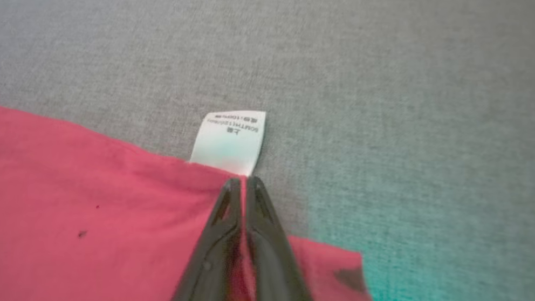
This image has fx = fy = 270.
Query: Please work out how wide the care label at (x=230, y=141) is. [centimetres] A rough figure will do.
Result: ~3 centimetres
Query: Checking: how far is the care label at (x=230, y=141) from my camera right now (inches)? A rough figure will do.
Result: ~4 inches
